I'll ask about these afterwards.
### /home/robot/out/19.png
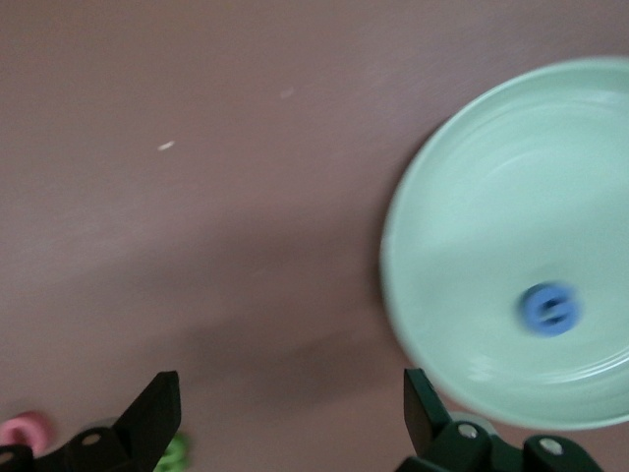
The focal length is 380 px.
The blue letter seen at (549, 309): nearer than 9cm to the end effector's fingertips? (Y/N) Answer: N.
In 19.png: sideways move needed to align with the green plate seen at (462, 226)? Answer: Right: 9.6cm.
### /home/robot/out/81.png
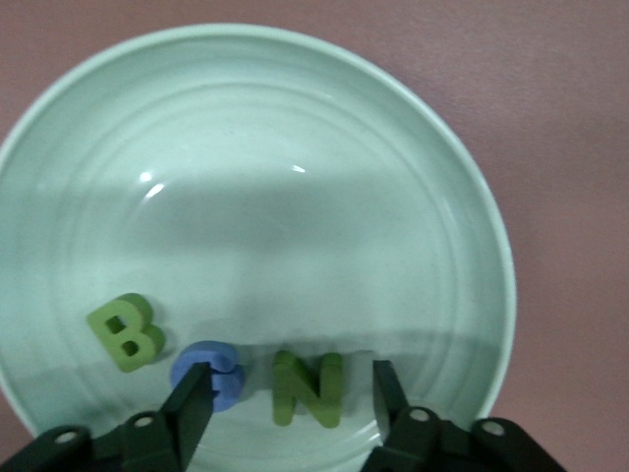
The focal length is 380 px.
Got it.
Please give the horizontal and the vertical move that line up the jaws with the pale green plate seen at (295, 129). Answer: Right: 0.3cm / up: 10.1cm.
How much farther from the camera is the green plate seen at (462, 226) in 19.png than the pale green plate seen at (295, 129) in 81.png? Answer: 8.4cm.
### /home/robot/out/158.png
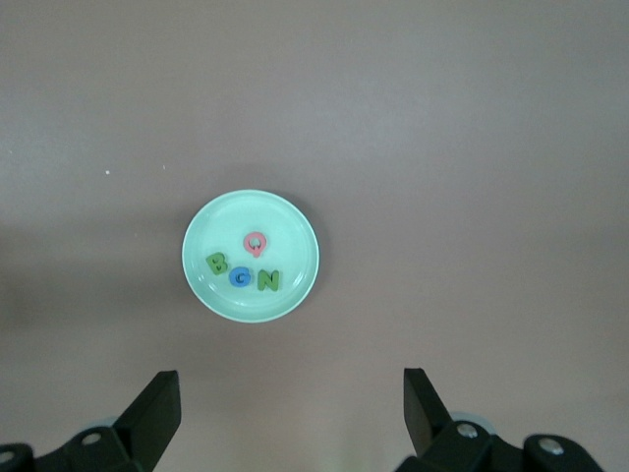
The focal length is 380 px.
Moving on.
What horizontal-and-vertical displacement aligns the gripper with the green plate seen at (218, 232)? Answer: Left: 13.1cm / up: 2.0cm.
